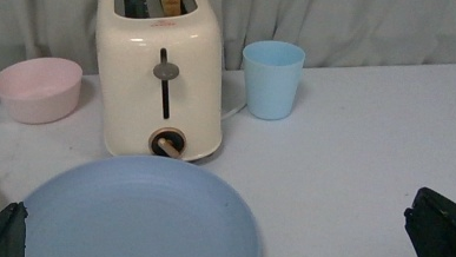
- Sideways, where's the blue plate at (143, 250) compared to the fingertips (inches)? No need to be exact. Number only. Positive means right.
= -1
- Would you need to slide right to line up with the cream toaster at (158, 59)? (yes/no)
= No
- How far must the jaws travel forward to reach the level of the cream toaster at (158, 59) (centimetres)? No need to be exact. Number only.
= 33
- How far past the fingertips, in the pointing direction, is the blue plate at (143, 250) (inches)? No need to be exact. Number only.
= 9
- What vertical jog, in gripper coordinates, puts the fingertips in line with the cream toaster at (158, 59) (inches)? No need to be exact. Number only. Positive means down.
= 5
